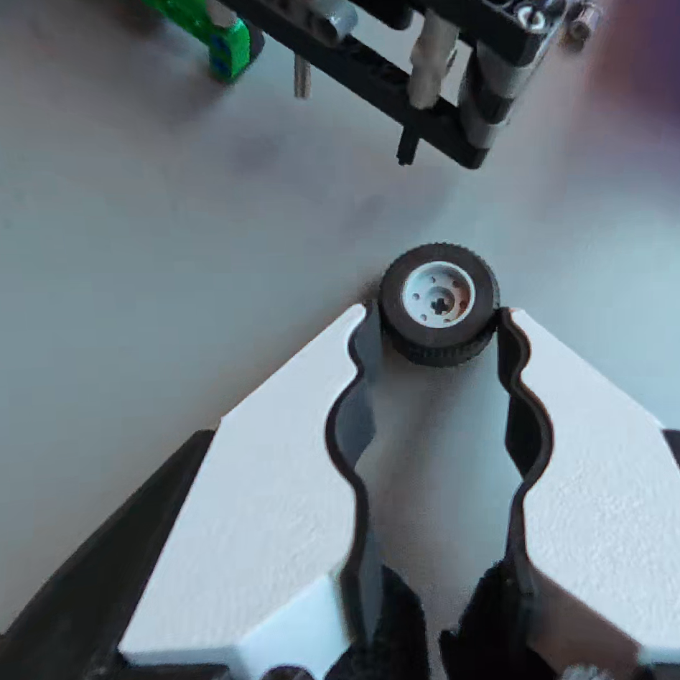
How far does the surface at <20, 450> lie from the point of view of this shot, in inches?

Its depth is about 6.4 inches.

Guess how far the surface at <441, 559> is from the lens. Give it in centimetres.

It's 14.4 centimetres away.

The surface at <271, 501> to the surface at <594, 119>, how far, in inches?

Somewhere around 5.8 inches.

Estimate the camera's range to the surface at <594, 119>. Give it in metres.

Around 0.165 metres.

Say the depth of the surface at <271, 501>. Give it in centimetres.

Looks like 8.3 centimetres.

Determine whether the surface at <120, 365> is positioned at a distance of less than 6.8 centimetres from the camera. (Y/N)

N

